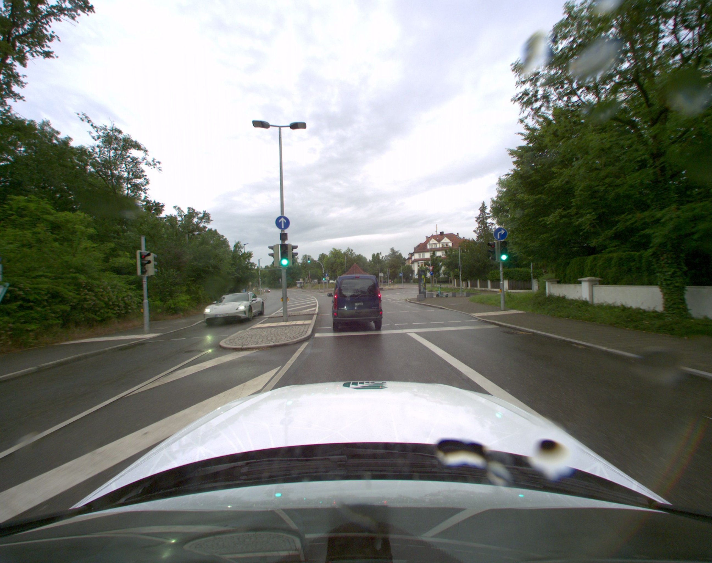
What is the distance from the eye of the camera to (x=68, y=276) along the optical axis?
1030 cm

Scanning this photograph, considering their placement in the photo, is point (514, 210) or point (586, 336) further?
point (514, 210)

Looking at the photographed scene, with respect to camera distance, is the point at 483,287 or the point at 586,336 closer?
the point at 586,336

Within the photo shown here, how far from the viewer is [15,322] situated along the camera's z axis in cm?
867

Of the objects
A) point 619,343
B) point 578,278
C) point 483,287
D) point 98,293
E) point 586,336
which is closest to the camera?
point 619,343

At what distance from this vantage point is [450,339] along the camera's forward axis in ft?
23.1

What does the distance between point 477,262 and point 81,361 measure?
37.5 m

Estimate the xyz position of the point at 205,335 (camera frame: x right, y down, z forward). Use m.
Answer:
(-5.40, 1.89, 9.27)

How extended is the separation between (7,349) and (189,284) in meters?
11.8

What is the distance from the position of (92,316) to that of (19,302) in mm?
2039

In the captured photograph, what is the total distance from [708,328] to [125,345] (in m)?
14.9

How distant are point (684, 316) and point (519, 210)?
7.37m

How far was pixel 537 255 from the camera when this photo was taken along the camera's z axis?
12517 mm

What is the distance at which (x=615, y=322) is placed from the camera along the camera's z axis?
761 cm

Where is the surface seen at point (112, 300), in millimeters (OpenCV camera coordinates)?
(-11228, 906, 12025)

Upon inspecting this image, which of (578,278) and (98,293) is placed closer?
(578,278)

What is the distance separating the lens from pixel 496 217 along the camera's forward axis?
22.1 meters

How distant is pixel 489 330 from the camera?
8.10m

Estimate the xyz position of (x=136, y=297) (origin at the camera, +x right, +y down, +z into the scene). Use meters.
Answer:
(-11.39, 0.88, 13.49)

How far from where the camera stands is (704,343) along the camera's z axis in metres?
5.38

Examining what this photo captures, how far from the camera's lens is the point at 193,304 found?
63.1ft

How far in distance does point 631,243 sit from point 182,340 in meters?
16.2

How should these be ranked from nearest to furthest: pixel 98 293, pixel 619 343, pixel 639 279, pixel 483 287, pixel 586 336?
pixel 619 343
pixel 586 336
pixel 639 279
pixel 98 293
pixel 483 287
